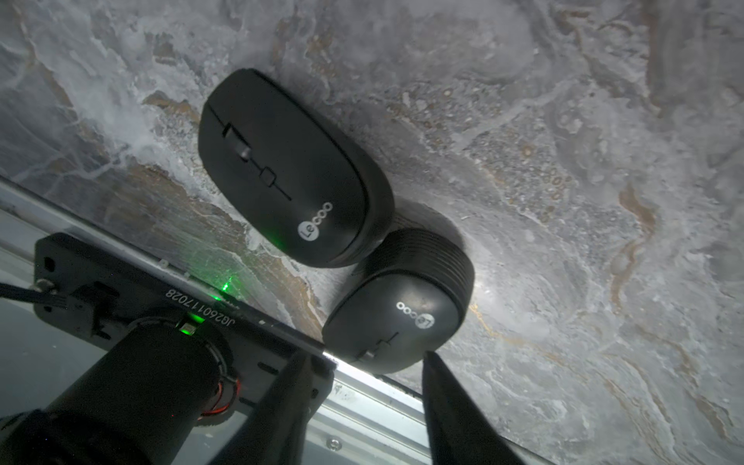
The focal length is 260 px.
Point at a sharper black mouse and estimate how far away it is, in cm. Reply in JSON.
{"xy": [401, 307], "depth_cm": 12.5}
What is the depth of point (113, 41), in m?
0.12
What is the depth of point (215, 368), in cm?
17.3
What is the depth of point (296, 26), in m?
0.11
